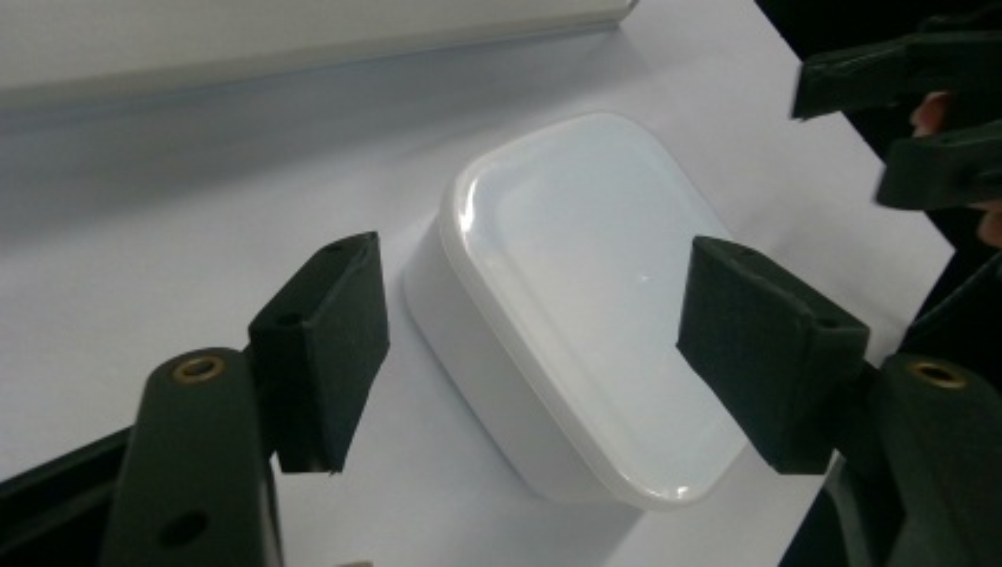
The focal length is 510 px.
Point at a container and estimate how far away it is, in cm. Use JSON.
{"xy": [544, 277], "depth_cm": 15.3}
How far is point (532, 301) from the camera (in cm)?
14.7
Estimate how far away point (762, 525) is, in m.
0.24
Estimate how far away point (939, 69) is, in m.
0.19
